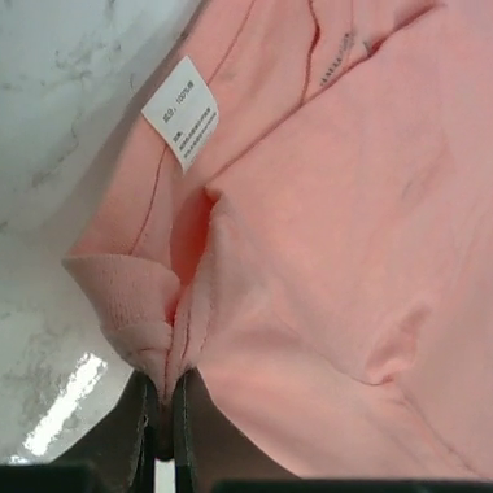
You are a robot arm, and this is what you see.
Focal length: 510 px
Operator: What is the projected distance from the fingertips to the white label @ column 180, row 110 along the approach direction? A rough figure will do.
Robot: 9 centimeters.
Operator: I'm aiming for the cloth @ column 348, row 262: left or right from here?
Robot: Right.
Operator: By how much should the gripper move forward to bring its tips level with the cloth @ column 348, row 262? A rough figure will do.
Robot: 11 centimeters.
